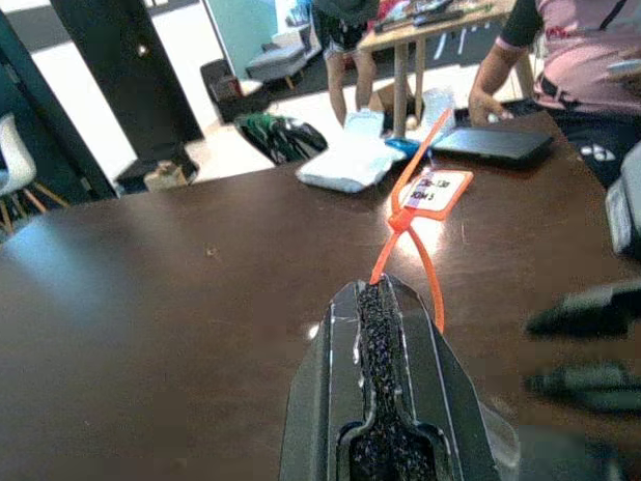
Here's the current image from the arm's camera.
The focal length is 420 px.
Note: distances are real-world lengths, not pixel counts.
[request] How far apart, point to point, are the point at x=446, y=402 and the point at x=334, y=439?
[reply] approx. 19 mm
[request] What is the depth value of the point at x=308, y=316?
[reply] approx. 400 mm
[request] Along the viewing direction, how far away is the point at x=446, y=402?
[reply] approx. 68 mm
